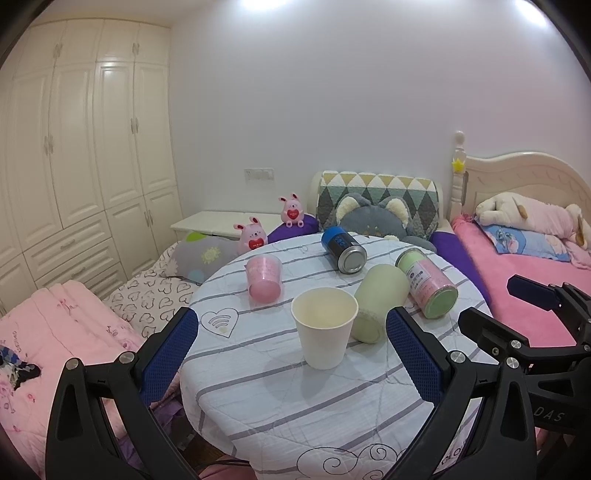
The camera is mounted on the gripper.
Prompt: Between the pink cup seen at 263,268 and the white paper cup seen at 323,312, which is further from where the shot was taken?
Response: The pink cup lies farther out.

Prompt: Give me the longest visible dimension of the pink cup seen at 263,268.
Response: Maybe 8.5 centimetres.

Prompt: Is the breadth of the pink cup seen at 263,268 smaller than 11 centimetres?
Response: Yes

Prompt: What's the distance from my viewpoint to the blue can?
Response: Depth: 42.3 centimetres.

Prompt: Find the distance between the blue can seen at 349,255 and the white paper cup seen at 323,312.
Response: The distance is about 18.4 centimetres.

